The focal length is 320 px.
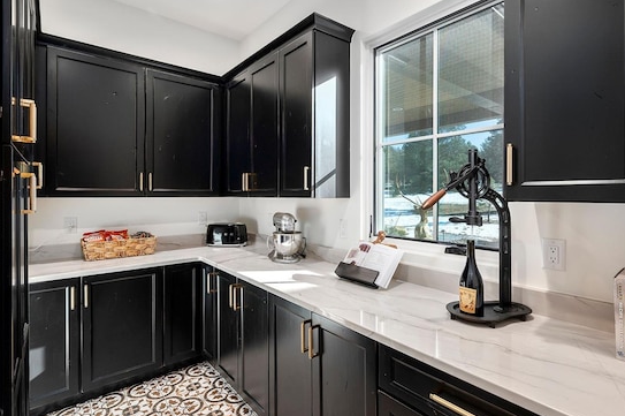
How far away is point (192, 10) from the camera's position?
2.86 metres

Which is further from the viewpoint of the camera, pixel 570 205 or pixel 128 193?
pixel 128 193

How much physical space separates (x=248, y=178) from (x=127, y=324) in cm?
135

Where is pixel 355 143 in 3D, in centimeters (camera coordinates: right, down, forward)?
(28, -43, 212)

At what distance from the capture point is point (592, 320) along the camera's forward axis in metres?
1.18

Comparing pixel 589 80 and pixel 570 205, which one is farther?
pixel 570 205

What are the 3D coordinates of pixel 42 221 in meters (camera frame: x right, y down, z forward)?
(-2.06, 0.10, 2.53)

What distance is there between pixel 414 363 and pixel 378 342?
0.51ft

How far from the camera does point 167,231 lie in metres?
3.11

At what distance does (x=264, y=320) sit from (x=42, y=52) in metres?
2.32

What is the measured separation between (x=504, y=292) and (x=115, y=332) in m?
2.40

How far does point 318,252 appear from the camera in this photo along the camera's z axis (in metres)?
2.47

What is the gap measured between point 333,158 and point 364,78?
55cm

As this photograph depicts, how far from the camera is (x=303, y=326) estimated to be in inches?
60.6

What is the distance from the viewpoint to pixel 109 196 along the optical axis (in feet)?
8.27

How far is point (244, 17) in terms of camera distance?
9.71 feet

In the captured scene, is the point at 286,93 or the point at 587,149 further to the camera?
the point at 286,93

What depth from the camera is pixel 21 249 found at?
117 centimetres

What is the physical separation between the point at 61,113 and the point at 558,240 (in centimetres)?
303

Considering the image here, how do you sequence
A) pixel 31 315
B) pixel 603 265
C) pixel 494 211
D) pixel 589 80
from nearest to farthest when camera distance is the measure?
pixel 589 80
pixel 603 265
pixel 494 211
pixel 31 315

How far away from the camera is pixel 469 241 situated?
1.30m

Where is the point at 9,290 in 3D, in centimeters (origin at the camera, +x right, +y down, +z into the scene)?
(-78, 21, 86)

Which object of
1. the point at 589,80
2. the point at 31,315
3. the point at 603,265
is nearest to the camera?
the point at 589,80
